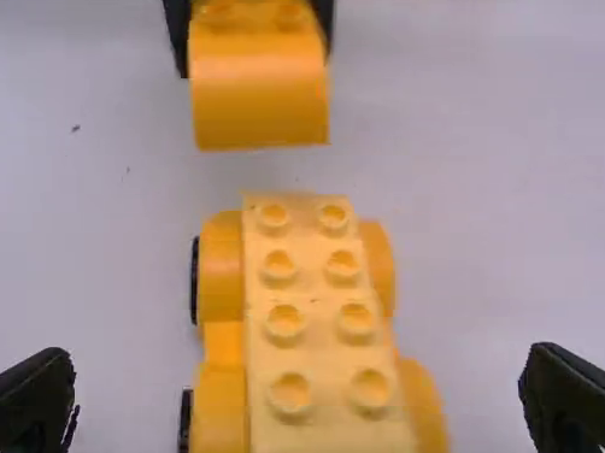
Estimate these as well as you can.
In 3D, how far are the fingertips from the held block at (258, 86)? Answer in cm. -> approximately 6.2 centimeters
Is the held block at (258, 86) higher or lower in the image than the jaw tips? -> higher
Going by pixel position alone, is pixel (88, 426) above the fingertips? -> no
